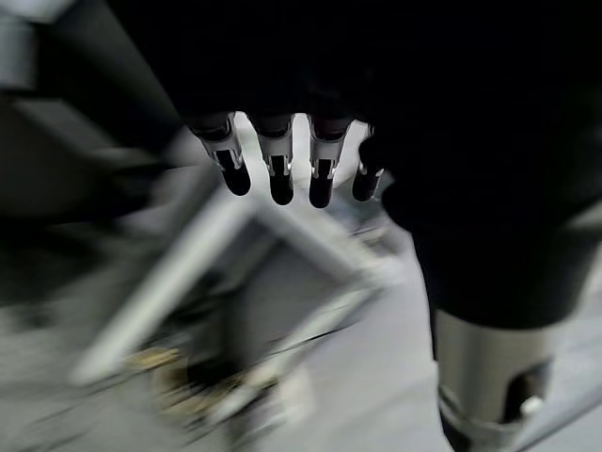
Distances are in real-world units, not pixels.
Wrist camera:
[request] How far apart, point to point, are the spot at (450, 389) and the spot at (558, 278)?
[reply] around 7.9 cm
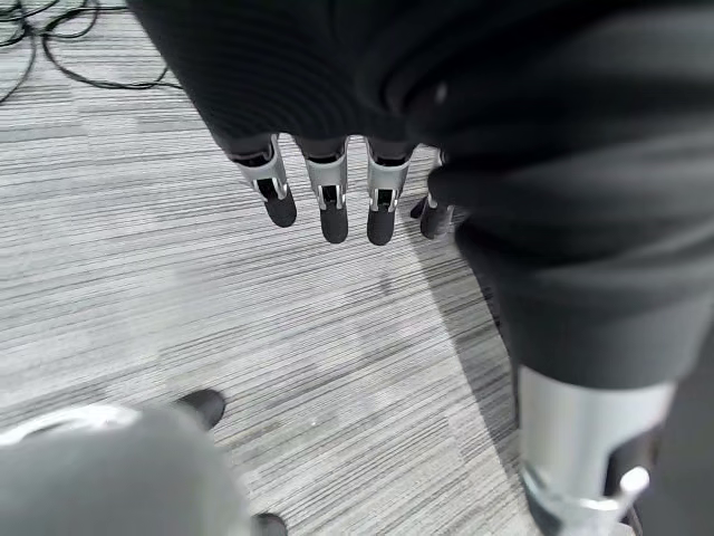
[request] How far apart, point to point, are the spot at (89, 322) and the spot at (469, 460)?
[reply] around 72.9 cm
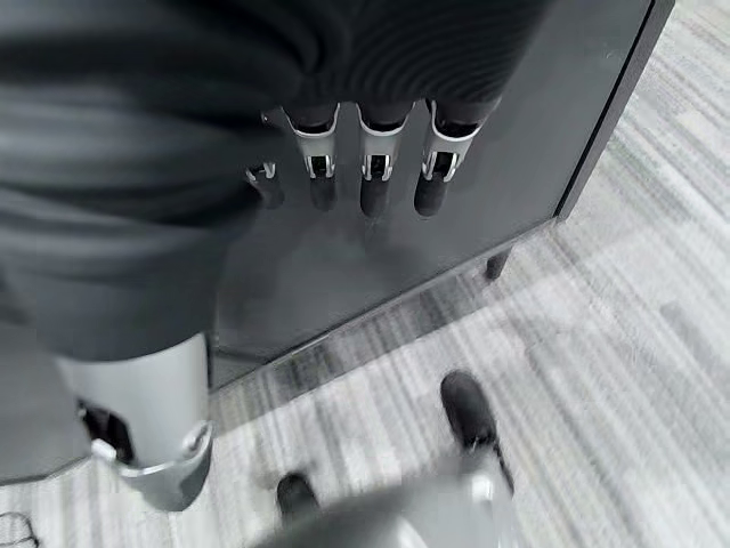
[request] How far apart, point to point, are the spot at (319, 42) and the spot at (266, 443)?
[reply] around 69.3 cm
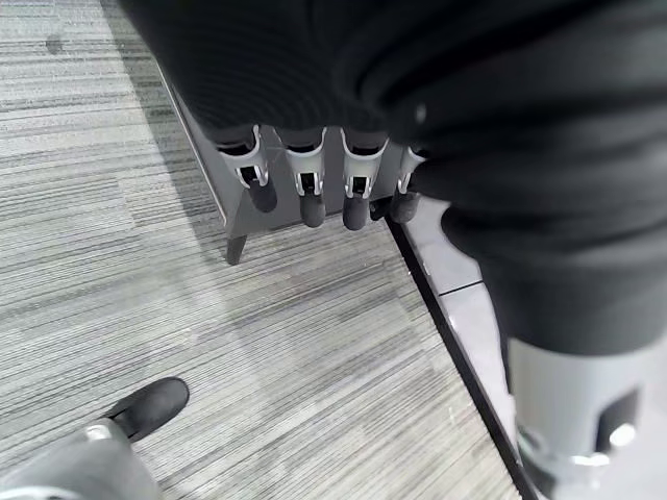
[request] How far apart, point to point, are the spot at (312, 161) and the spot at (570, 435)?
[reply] around 12.7 cm
